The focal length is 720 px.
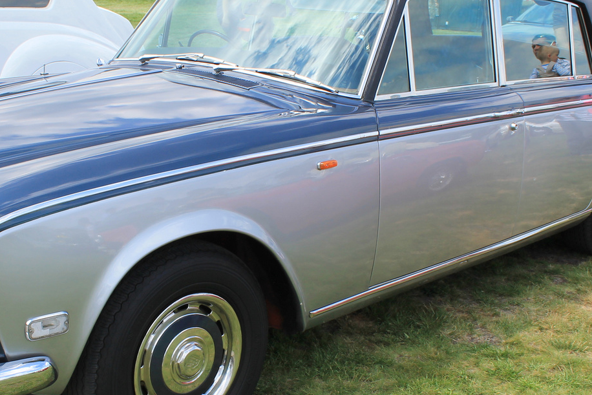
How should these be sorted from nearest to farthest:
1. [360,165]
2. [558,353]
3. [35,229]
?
1. [35,229]
2. [360,165]
3. [558,353]

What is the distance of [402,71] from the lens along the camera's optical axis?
3.14m

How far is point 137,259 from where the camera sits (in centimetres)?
213

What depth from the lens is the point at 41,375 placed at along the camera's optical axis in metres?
1.99

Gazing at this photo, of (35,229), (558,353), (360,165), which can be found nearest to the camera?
(35,229)

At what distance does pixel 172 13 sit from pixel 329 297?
1.75 meters

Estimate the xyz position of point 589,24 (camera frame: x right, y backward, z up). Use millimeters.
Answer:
(1649, -4317, 973)

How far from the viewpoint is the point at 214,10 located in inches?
136

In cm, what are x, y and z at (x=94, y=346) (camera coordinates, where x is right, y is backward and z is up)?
(-62, -214, -46)

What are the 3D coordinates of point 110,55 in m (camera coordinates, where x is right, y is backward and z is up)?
(-1.62, -6.16, 1.24)

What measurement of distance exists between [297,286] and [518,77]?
70.5 inches

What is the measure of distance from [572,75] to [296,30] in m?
1.83

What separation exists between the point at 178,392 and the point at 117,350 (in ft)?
1.24

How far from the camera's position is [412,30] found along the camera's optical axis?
3.17 m

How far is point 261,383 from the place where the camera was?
3.01 m

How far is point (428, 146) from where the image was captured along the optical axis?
3.08 m

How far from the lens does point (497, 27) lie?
3664mm

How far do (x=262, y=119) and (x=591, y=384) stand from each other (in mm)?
1869

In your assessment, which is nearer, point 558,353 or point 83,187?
point 83,187

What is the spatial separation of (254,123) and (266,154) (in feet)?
0.51

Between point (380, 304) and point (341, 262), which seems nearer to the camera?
point (341, 262)

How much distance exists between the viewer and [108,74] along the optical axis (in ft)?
11.2

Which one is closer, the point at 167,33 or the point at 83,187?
the point at 83,187
